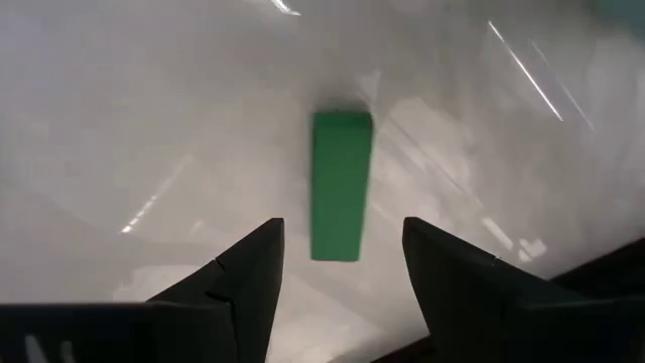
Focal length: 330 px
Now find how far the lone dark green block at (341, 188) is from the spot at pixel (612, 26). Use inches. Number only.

4.5

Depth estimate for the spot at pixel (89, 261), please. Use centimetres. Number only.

20.3

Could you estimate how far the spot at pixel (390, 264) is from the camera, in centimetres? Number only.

18.6

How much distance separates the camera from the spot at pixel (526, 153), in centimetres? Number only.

14.4

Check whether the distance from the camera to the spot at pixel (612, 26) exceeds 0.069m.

yes

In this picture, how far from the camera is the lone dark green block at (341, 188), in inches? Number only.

5.7

